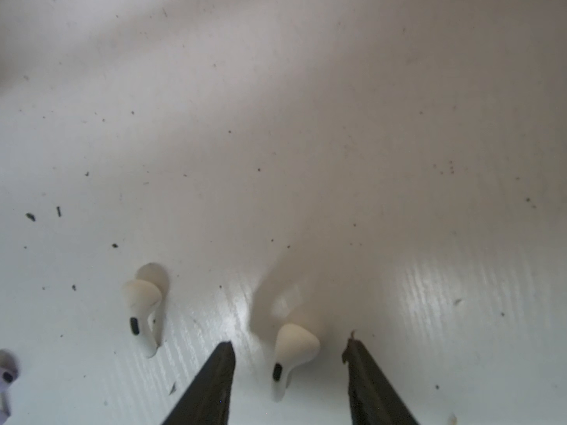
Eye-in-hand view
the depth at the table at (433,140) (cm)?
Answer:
8.9 centimetres.
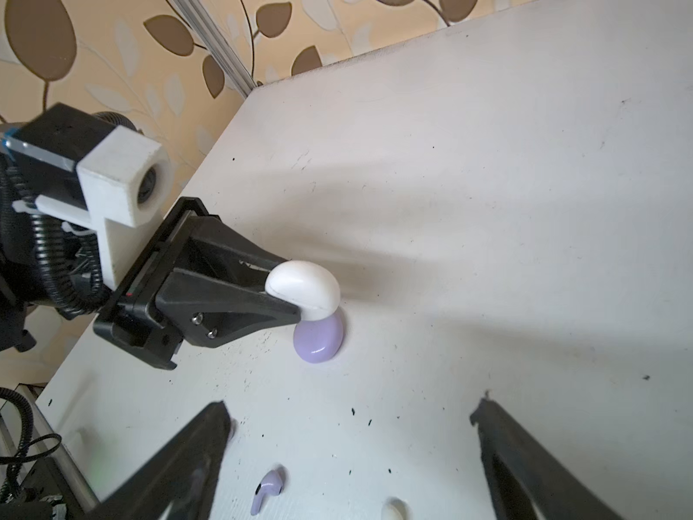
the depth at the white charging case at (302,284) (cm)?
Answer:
18.0 centimetres.
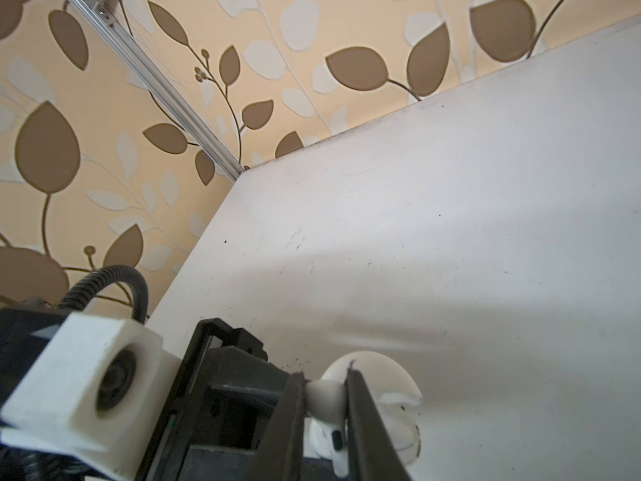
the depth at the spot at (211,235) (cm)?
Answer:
59.0 centimetres.
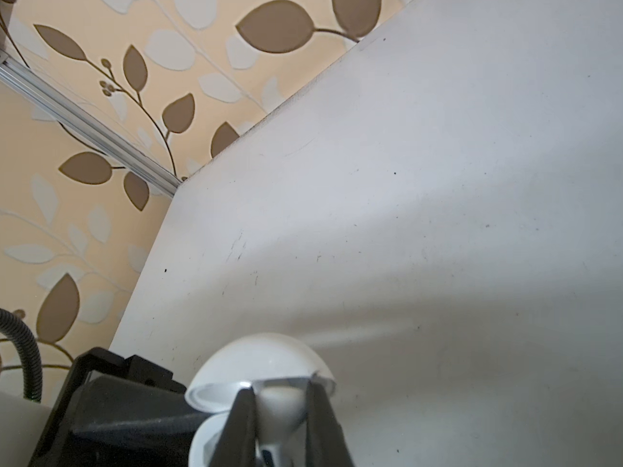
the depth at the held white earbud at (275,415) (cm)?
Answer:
9.0 centimetres.
